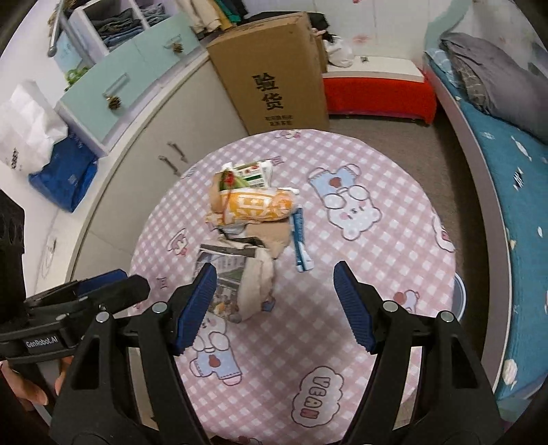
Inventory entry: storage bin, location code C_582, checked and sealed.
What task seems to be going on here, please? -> Handling or sorting items on a table
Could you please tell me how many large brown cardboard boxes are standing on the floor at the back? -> One large box
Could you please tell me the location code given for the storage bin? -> The location code for the storage bin is C_582.
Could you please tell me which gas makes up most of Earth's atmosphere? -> Nitrogen makes up most of Earth's atmosphere.
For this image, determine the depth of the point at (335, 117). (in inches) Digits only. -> 55.5
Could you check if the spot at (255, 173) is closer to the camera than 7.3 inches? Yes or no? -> No
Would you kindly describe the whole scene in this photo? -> A round table with a patterned cover holds a small cluster of items, including an orange packet, a dark and beige folded item and a slim blue-and-white item. Black gripper parts reach in from the lower edges of the view. Around the table are pale cabinets, a brown cardboard box, a red item and a bed with a blue patterned cover.
